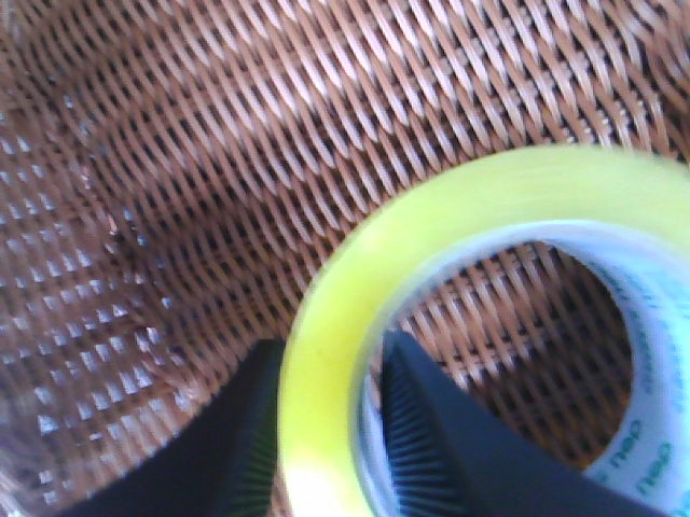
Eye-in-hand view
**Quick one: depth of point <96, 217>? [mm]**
The camera is 192 mm from point <96, 217>.

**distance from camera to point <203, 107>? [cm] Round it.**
It's 18 cm away.

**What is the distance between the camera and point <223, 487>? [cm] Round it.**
6 cm from the camera.

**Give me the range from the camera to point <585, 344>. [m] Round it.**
It's 0.16 m away.

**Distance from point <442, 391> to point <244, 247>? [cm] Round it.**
The distance is about 11 cm.

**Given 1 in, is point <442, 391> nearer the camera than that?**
no

